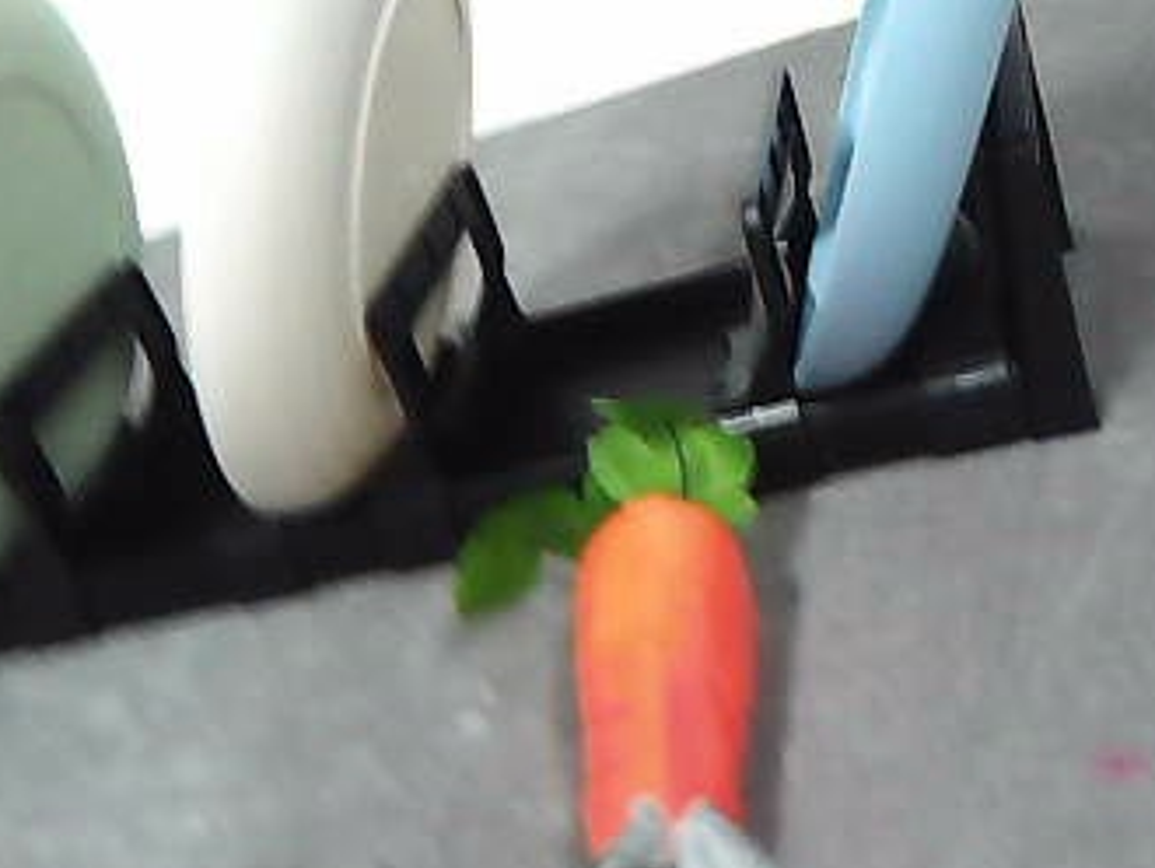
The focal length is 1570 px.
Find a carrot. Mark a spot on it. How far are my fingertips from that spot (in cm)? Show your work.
Where the fingertips would meet: pixel (674, 855), depth ≈ 13.4 cm
Carrot: pixel (666, 600), depth ≈ 33.5 cm
Ahead = object depth - fingertip depth = 33.5 - 13.4 = 20.1 cm
Right of the fingertips ≈ -0.2 cm
Down from the fingertips ≈ -1.5 cm
Total distance = √(ahead² + right² + down²) = √(20.1² + (-0.2)² + (-1.5)²) = 20.2 cm
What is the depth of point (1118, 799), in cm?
29.4
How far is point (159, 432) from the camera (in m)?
0.540
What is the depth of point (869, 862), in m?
0.302
